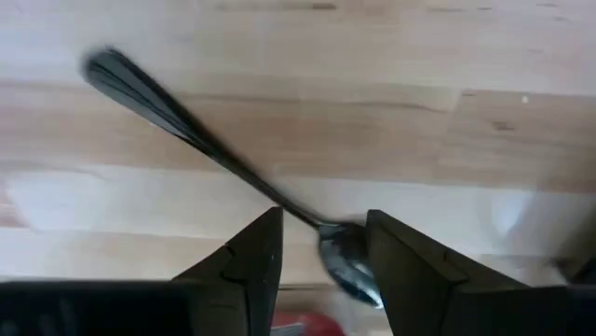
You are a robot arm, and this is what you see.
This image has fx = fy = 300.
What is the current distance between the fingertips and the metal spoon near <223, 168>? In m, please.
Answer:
0.053
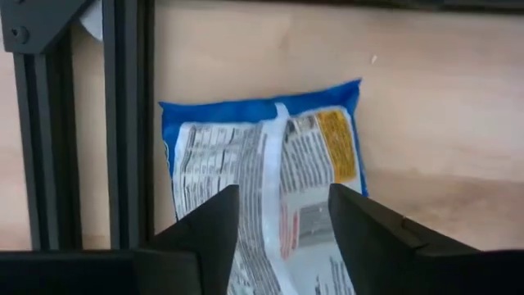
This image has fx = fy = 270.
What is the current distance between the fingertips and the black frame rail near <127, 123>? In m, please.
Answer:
0.106
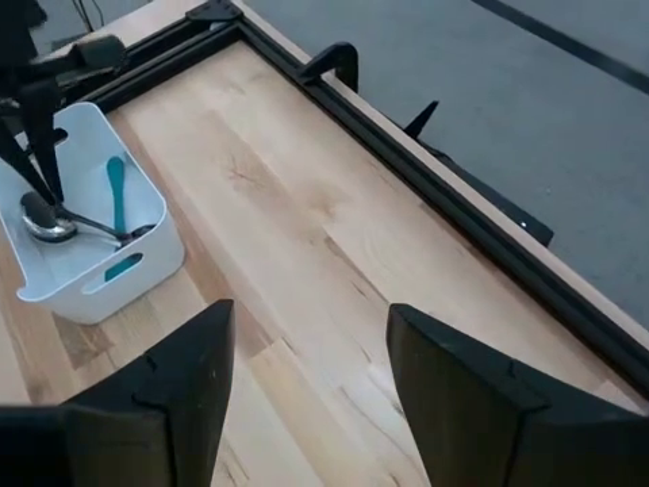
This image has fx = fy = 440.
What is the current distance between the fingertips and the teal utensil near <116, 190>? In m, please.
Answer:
0.412
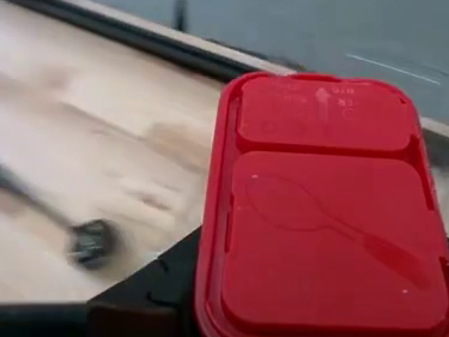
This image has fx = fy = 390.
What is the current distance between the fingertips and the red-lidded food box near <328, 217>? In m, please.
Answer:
0.039
